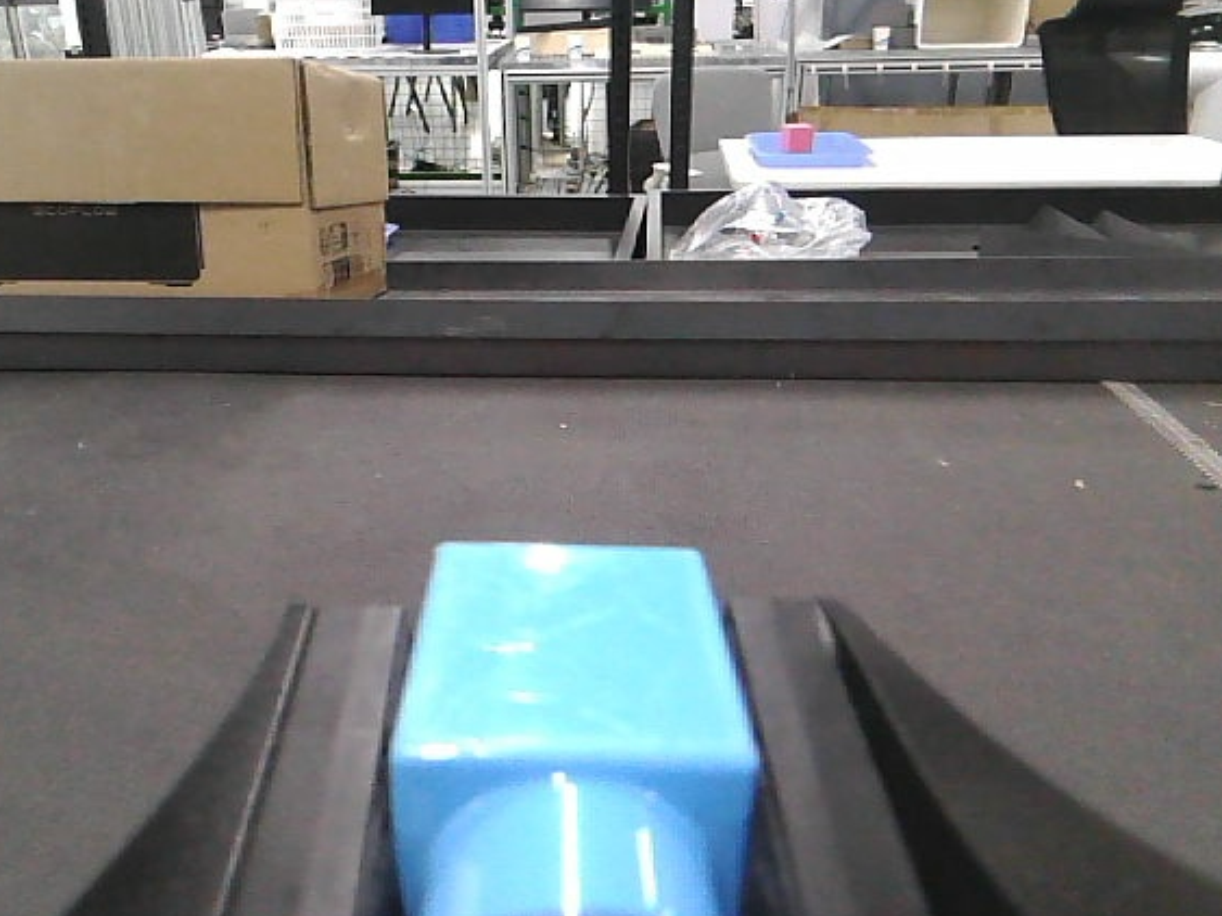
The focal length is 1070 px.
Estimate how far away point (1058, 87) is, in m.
2.539
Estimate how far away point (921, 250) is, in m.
1.678
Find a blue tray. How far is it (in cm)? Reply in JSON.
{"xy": [810, 148], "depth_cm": 218.5}
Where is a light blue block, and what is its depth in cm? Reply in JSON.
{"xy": [571, 710], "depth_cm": 8.8}
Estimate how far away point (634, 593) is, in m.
0.105
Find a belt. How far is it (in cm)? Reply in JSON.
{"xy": [129, 535], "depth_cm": 74.2}
